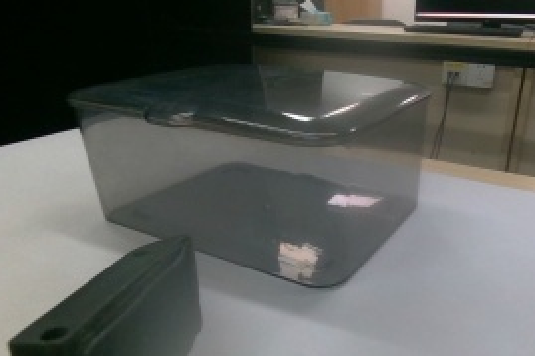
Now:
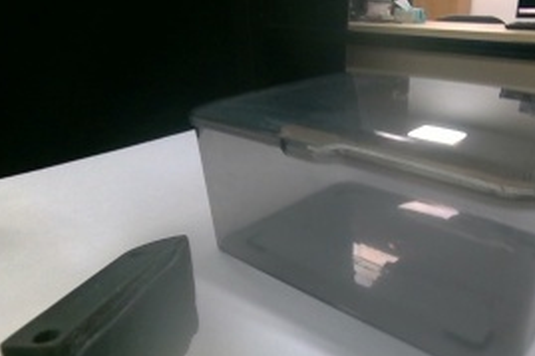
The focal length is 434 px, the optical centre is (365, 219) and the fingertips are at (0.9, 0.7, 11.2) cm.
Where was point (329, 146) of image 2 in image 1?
[182, 114]
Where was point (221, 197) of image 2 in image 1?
[106, 174]
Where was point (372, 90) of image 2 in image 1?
[236, 75]
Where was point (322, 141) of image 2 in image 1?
[177, 111]
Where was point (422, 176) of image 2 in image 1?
[249, 130]
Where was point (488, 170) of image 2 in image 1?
[296, 122]
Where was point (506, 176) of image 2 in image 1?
[308, 124]
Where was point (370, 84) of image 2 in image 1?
[237, 71]
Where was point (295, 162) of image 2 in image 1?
[158, 130]
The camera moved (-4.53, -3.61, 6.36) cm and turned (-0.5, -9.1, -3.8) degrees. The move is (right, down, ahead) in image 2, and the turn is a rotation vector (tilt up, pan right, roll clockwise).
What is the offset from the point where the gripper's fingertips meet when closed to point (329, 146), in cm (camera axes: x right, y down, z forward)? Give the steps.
Match in image 1: (182, 114)
Lens distortion: small
Without the rotation = (182, 114) rotated by (0.5, 9.1, 3.8) degrees = (265, 106)
Disparity in x = 265 - 329 = -64 px
Pixels from centre = 265 - 365 = -100 px
Depth = (focal length * move right - pixels from centre * move ahead) / disparity = (434 * (-4.53) - (-100) * 6.36) / (-64) = (-1966.02 - (-636)) / (-64) = -1330.02 / (-64) = 20.8 cm
Right of the camera = (x - centre x) * depth / focal length = (329 - 365) * 20.8 / 434 = -1.7 cm
Down from the camera = (y - centre y) * depth / focal length = (146 - 219) * 20.8 / 434 = -3.5 cm
Offset = (right, down, depth) - fingertips = (-1.7, -3.5, 20.8) - (0.9, 0.7, 11.2) = (-2.6, -4.2, 9.6) cm
Between the fingers? no
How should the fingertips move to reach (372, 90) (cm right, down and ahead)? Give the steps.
Match in image 1: (236, 75)
Lens distortion: small
Without the rotation = (236, 75) rotated by (0.5, 9.1, 3.8) degrees = (317, 70)
Disparity in x = 317 - 372 = -55 px
Pixels from centre = 317 - 365 = -48 px
Depth = (focal length * move right - pixels from centre * move ahead) / disparity = (434 * (-4.53) - (-48) * 6.36) / (-55) = (-1966.02 - (-305.28)) / (-55) = -1660.74 / (-55) = 30.2 cm
Right of the camera = (x - centre x) * depth / focal length = (372 - 365) * 30.2 / 434 = 0.5 cm
Down from the camera = (y - centre y) * depth / focal length = (90 - 219) * 30.2 / 434 = -9.0 cm
Offset = (right, down, depth) - fingertips = (0.5, -9.0, 30.2) - (0.9, 0.7, 11.2) = (-0.4, -9.7, 19.0) cm
Between the fingers? no
